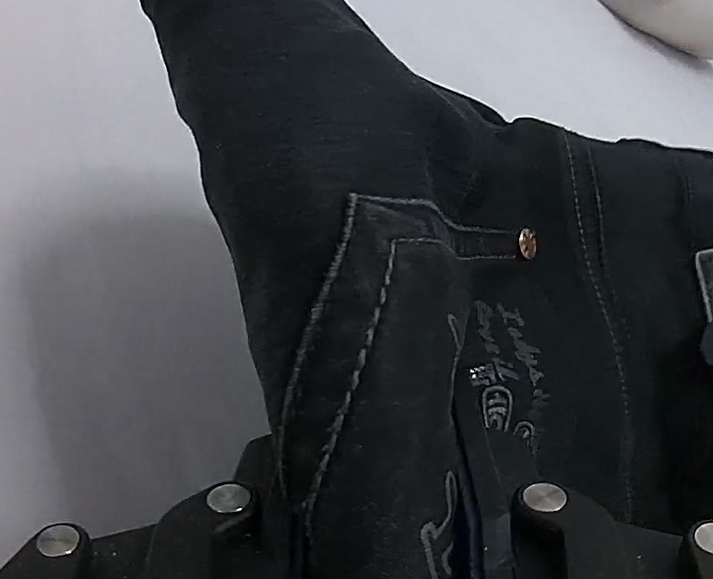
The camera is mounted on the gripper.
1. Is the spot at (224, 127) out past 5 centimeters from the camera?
Yes
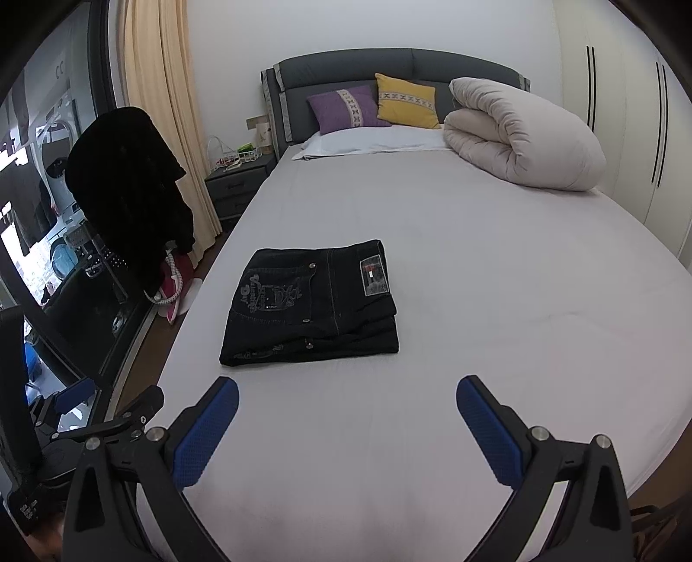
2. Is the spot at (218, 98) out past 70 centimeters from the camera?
Yes
